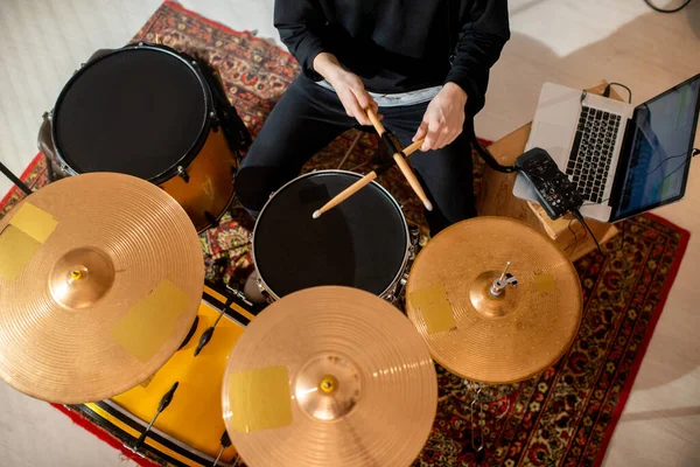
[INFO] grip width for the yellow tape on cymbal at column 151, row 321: 10 cm
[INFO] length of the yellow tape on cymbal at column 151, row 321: 16 cm
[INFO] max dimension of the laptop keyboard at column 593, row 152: 24 cm
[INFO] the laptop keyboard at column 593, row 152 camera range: 178 cm
